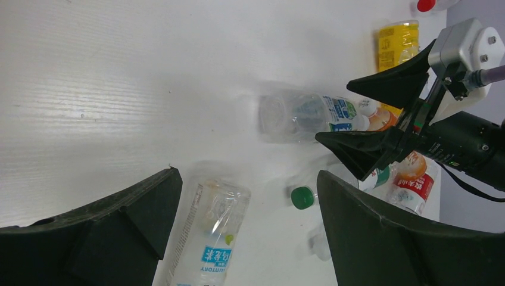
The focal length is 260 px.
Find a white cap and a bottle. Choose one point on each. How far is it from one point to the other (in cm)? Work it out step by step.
White cap: at (367, 105), depth ~ 46.0 cm
Bottle: at (204, 248), depth ~ 27.1 cm
Difference in the image plane ~ 31.0 cm
Depth difference = 46.0 - 27.1 = 18.9 cm
Total distance = sqrt(difference in the image plane**2 + depth difference**2) = sqrt(31.0**2 + 18.9**2) = 36.3 cm
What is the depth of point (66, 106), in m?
0.247
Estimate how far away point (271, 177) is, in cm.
38.6
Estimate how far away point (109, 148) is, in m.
0.268
